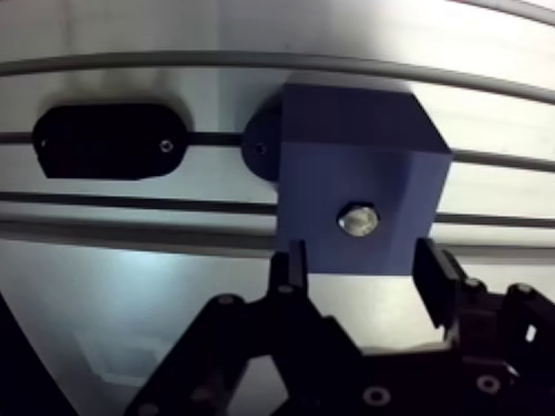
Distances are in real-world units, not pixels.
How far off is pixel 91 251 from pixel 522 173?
310 mm

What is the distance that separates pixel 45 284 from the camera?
1.033 feet

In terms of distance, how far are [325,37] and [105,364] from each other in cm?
36.4

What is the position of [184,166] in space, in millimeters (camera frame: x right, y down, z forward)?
(-58, -26, 260)

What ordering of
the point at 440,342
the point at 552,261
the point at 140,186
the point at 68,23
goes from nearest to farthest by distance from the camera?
the point at 68,23, the point at 140,186, the point at 552,261, the point at 440,342

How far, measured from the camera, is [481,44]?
205 mm

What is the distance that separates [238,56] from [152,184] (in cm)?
10.1

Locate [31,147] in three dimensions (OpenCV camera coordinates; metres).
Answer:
(-0.167, -0.041, 0.251)

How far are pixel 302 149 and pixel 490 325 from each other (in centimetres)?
10.2

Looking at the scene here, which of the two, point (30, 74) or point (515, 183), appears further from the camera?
point (515, 183)

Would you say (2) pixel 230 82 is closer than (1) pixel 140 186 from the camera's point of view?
Yes

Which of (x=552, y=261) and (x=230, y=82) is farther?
(x=552, y=261)

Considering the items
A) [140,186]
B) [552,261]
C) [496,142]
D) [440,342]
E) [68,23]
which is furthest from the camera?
[440,342]

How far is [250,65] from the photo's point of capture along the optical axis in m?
0.222

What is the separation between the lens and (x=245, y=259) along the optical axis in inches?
11.49

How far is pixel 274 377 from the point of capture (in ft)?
1.276

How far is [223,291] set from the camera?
312mm

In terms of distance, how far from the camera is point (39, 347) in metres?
0.376

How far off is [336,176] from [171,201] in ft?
0.456

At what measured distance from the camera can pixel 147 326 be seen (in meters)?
0.342

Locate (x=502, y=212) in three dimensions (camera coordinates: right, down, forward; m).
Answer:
(0.161, 0.003, 0.274)

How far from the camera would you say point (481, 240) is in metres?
0.291

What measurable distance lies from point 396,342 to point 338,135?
9.57 inches
